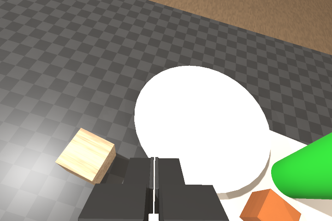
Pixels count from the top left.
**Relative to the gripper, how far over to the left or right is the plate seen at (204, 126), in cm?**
right 7.0 centimeters

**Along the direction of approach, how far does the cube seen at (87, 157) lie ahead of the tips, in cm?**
6.1 centimeters

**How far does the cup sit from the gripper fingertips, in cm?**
17.0 centimeters

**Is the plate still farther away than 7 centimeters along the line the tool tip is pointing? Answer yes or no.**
yes

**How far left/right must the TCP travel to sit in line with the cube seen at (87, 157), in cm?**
left 6.7 centimeters

